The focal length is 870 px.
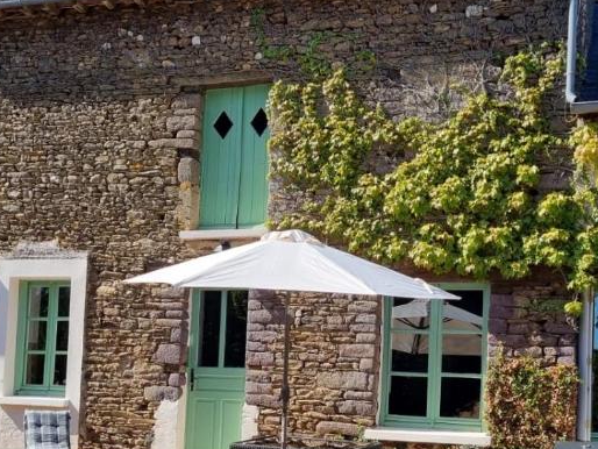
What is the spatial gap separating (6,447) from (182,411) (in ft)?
6.83

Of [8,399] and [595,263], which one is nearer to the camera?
[595,263]

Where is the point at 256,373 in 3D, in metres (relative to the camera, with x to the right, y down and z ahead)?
(-0.40, 1.39, 7.99)

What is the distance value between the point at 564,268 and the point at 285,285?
2966mm

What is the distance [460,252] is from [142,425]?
356cm

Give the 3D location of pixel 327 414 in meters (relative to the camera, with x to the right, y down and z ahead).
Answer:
(0.26, 1.70, 7.64)

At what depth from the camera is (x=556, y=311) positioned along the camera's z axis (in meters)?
7.11

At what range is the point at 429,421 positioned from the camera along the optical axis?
7.45 metres

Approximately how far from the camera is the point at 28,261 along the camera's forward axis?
30.3 ft

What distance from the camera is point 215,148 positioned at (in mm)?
8895

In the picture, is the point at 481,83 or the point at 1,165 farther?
the point at 1,165

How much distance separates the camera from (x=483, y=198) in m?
7.38

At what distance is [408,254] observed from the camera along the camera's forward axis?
7.58 m

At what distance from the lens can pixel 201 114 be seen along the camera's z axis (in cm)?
894

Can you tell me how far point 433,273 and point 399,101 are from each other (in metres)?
1.62

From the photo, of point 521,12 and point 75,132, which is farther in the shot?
point 75,132

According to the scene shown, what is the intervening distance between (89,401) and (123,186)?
2.22 meters

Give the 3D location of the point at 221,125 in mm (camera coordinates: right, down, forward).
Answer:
(-777, -990, 8917)

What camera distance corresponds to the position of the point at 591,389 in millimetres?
7056

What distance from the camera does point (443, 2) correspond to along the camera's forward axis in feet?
26.3

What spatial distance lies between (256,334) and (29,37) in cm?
425
